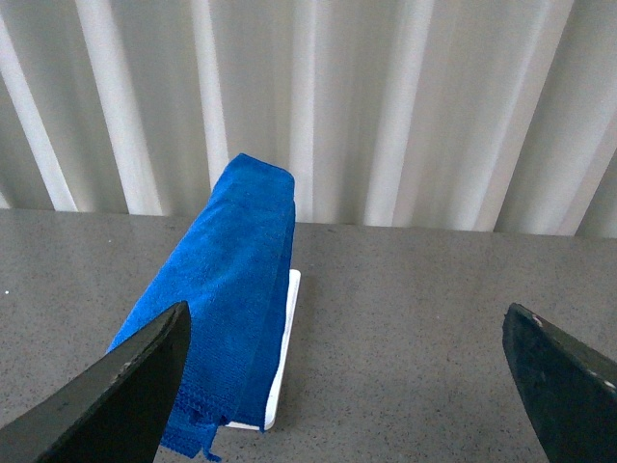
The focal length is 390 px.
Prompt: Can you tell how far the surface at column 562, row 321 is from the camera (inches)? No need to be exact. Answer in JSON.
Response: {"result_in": 20}

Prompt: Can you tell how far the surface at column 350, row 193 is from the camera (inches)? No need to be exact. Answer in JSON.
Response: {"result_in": 28}

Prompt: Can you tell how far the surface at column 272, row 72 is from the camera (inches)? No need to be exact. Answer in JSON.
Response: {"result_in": 23}

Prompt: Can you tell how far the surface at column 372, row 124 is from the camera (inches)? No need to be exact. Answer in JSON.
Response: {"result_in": 25}

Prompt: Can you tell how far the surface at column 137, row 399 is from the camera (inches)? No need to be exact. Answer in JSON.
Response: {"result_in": 3}

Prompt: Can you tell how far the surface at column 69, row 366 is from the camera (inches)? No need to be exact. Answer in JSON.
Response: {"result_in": 17}

